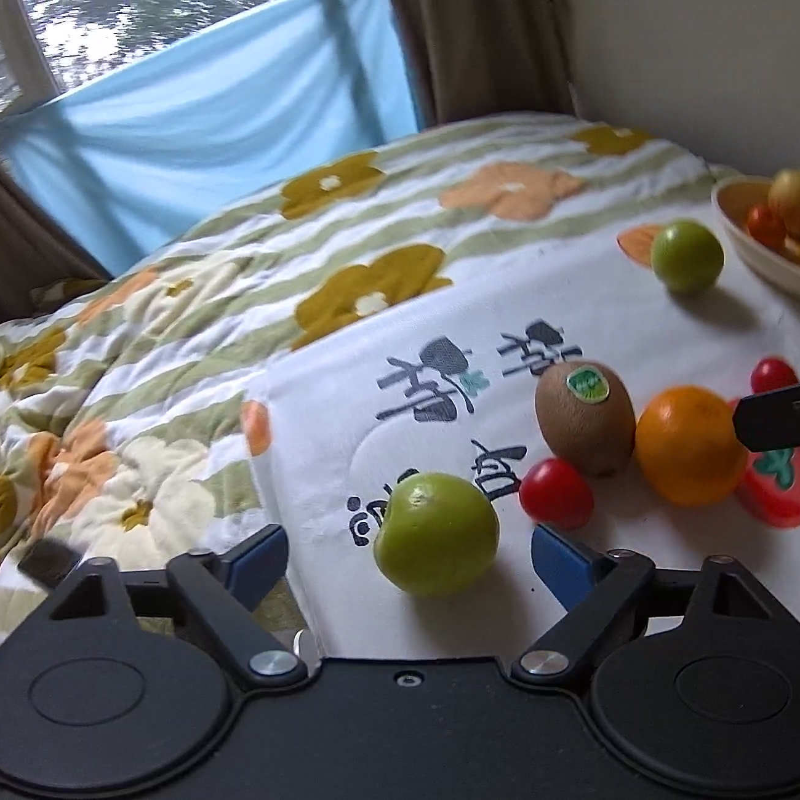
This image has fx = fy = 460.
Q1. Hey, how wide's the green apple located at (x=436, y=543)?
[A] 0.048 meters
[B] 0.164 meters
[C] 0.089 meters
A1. A

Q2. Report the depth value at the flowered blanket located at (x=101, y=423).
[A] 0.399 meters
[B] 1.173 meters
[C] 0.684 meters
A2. C

